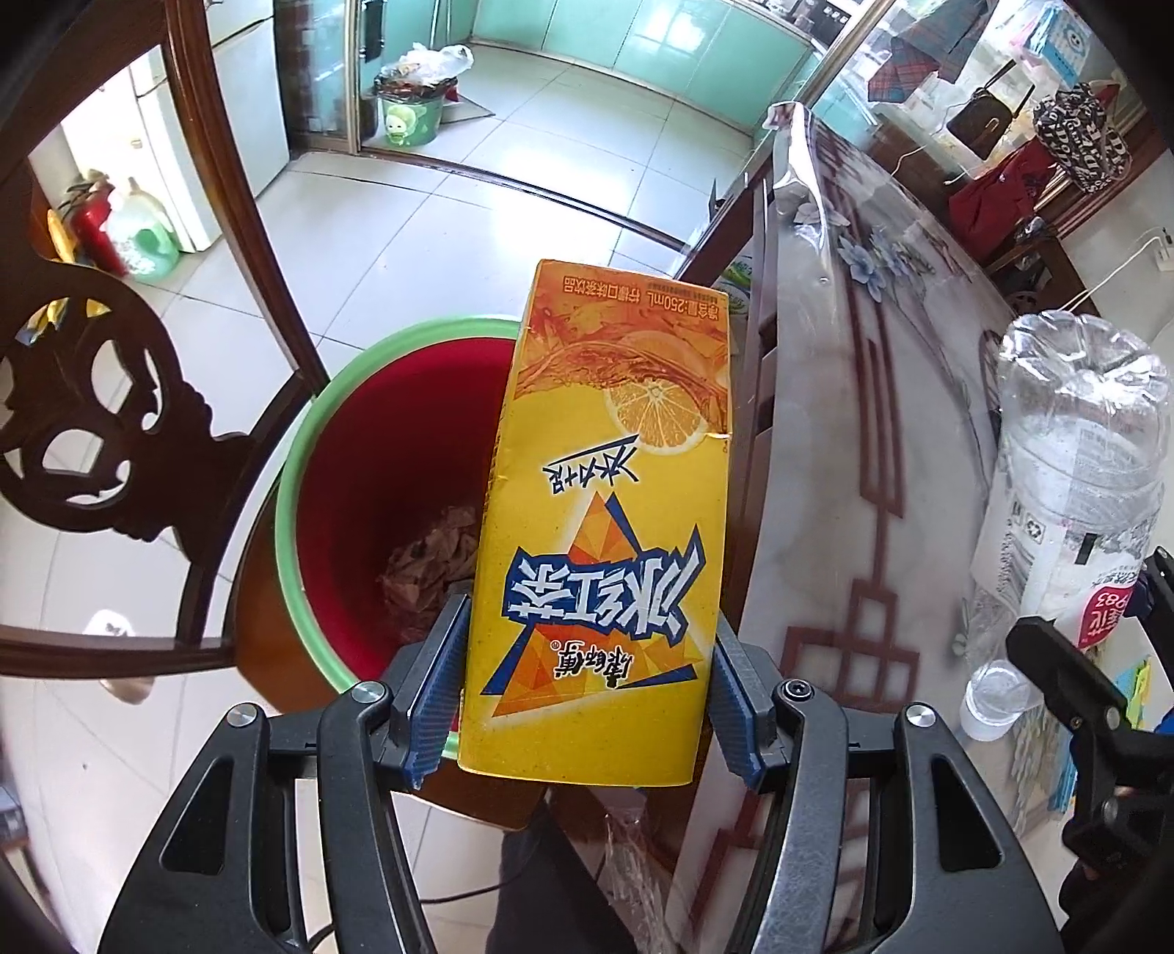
Which vertical edge of the frame is not the closest one to the small green bin at (x=406, y=122), left or right? right
Of the right or left border of the picture, which does the small green bin at (x=406, y=122) sit away from? right
